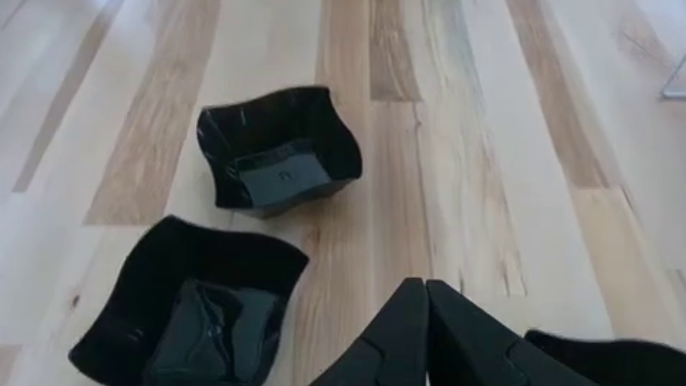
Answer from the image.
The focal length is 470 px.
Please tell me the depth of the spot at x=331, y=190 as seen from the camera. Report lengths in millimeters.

Approximately 299 mm.

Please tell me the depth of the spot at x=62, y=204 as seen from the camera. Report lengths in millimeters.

Approximately 308 mm.

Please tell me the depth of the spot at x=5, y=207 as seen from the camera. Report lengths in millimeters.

Approximately 307 mm.

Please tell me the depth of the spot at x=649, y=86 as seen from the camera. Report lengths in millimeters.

Approximately 371 mm.

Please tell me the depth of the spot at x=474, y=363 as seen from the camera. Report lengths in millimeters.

Approximately 64 mm.

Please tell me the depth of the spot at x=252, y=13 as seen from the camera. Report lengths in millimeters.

Approximately 434 mm.

